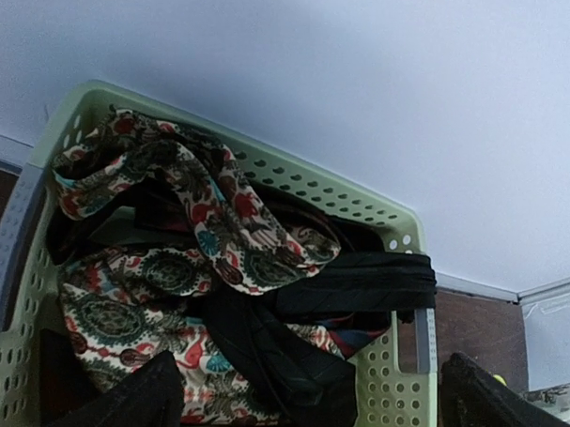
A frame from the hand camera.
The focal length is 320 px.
fingertips → the green basket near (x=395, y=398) = 18.5 centimeters
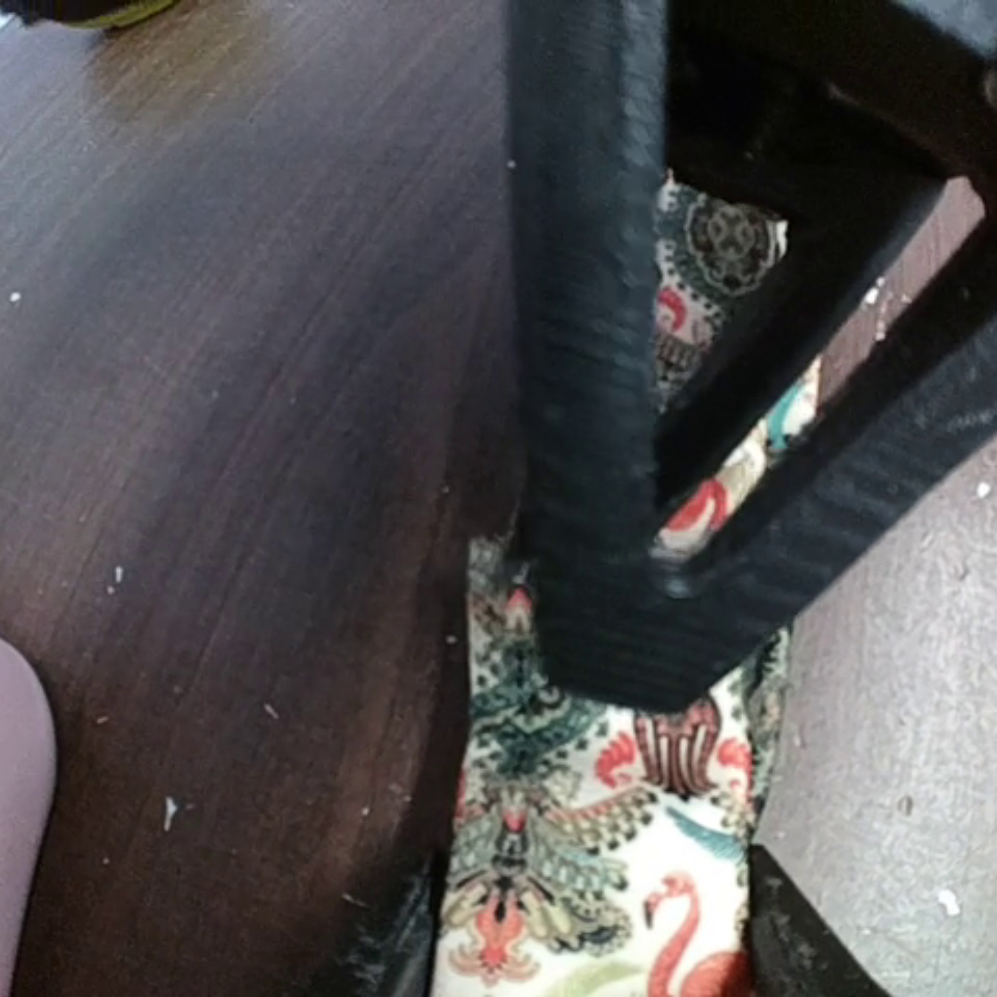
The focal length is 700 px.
fingertips → the fabric near (x=603, y=819) = 2.5 centimeters
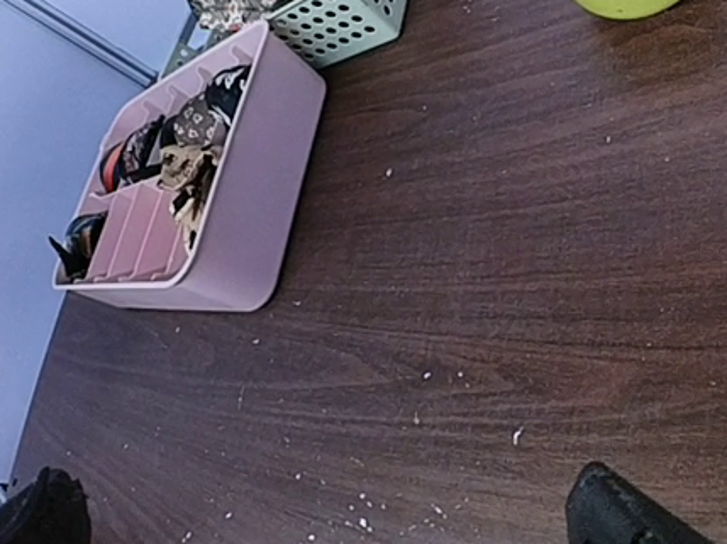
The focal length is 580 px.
fingertips → the pink bin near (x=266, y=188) = 34.4 centimeters
